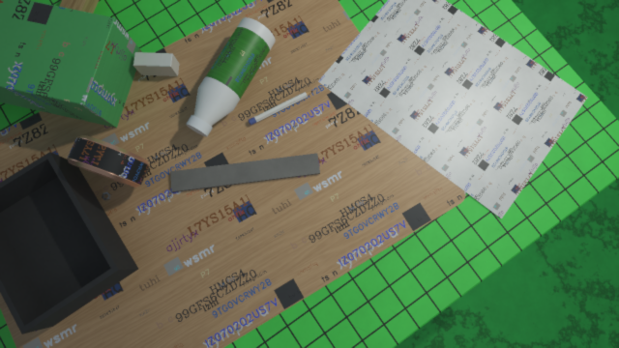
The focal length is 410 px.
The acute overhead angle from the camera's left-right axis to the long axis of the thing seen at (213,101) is 62°.
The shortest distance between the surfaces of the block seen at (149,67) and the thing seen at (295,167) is 0.132 meters.
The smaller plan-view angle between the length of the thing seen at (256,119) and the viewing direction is 62°.
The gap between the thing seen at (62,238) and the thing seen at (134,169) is 0.011 meters.
